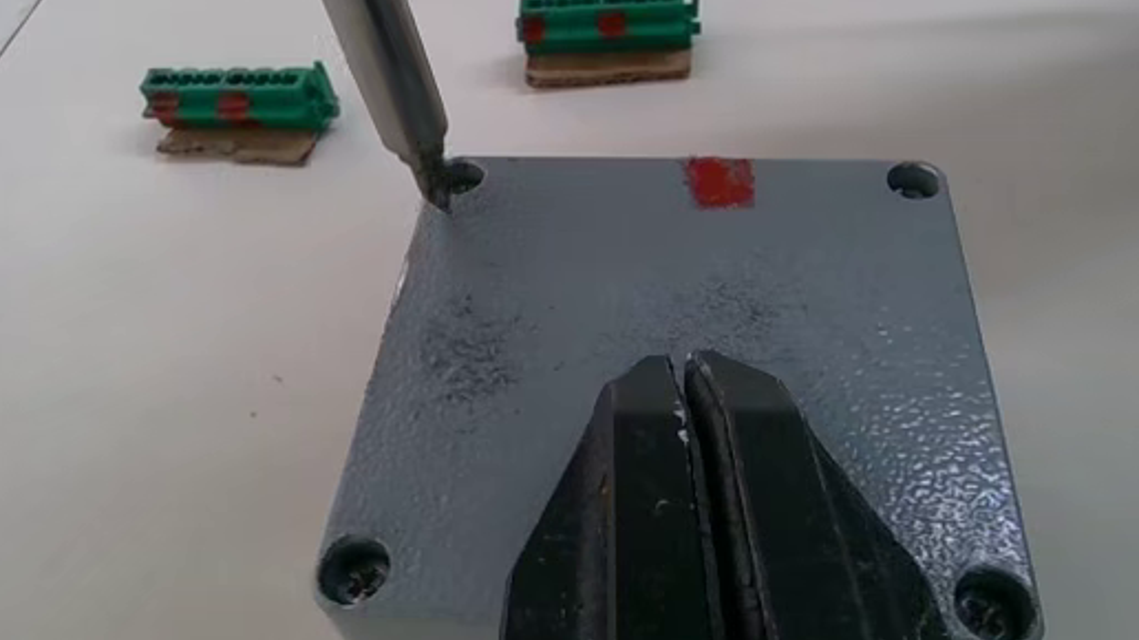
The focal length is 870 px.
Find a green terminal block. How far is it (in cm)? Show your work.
Pixel: (281, 98)
Edge pixels: (147, 103), (334, 96)
Span in pixels = √((334 - 147)² + (103 - 96)²) = 187 px
Real span ≈ 4.5 cm
Depth = focal length × real span / span in pixels = 870 × 4.5 / 187 = 20.9 cm
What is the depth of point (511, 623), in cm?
6.2
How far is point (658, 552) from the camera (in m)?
0.063
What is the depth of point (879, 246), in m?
0.124
